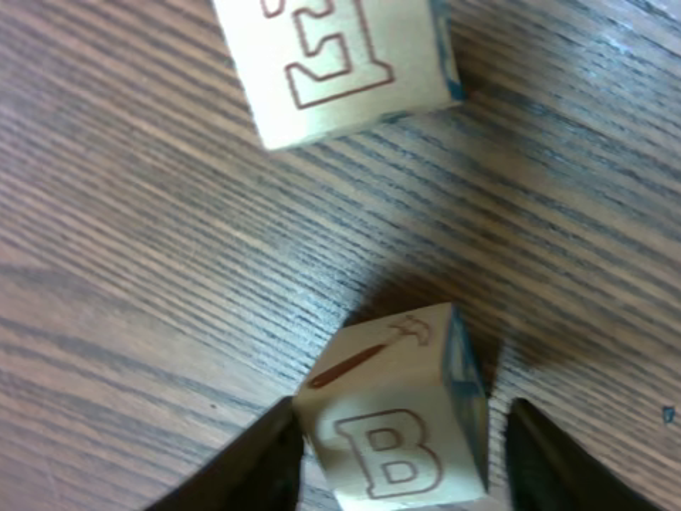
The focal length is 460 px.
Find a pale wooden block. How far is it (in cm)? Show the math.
Position in the image: (344, 61)
Edge pixels: (240, 76), (449, 35)
Size in pixels = sqrt((449 - 240)^2 + (76 - 35)^2) = 213 px
Real size: about 3.1 cm
Depth = focal length * real size / size in pixels = 460 * 3.1 / 213 = 6.7 cm
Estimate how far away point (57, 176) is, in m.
0.116
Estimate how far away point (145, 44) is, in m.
0.101
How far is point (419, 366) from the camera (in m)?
0.083
